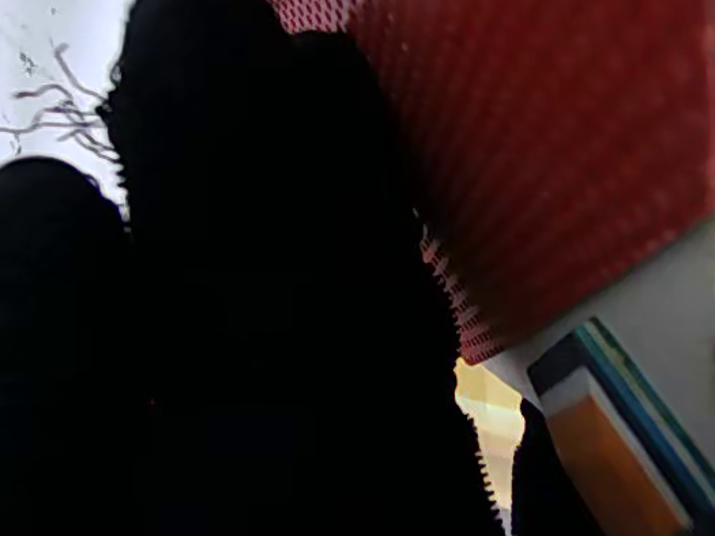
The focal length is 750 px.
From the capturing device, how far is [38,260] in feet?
0.280

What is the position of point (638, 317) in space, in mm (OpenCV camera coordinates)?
(28, 5, 74)

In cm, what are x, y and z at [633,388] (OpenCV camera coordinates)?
(3.0, 1.3, 7.8)

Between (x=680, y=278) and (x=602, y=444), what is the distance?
0.086 feet

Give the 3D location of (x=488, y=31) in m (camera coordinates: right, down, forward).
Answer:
(0.013, -0.024, 0.073)

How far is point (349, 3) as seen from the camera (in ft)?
0.320

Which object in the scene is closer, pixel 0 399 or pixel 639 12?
pixel 639 12

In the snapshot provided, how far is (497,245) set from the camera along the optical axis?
90mm

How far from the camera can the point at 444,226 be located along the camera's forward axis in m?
0.100

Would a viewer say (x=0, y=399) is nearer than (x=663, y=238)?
No

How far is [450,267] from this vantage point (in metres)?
0.104

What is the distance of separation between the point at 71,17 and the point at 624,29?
268mm

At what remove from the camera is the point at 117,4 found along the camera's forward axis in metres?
0.305

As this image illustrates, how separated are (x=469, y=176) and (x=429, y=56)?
1.5 centimetres

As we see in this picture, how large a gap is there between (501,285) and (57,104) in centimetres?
23.9

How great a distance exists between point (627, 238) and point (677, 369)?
0.048 ft

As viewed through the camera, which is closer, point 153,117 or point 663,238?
point 663,238

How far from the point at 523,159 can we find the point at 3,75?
0.755 ft

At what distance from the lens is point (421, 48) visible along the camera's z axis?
0.086 m

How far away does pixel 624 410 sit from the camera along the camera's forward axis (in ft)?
0.263

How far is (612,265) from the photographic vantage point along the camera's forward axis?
7.3cm
